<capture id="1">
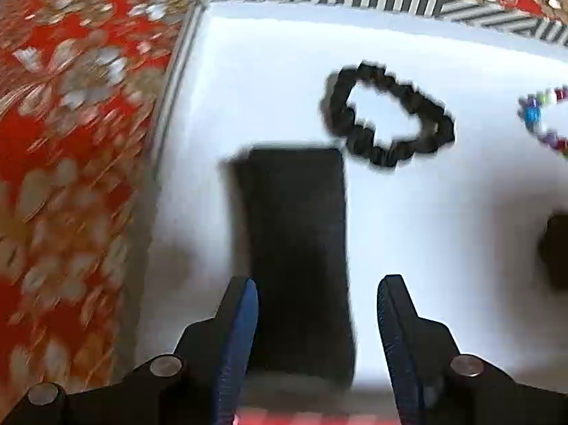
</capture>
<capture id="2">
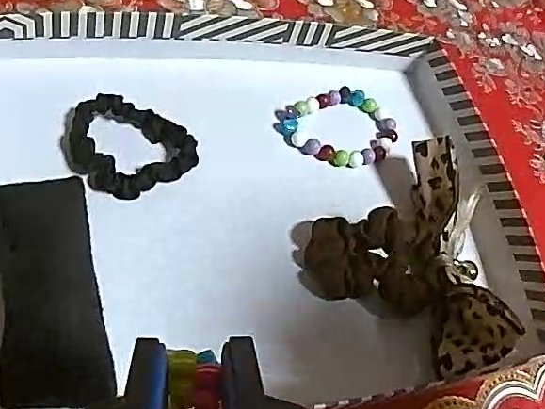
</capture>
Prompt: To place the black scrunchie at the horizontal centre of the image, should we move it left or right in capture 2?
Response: right

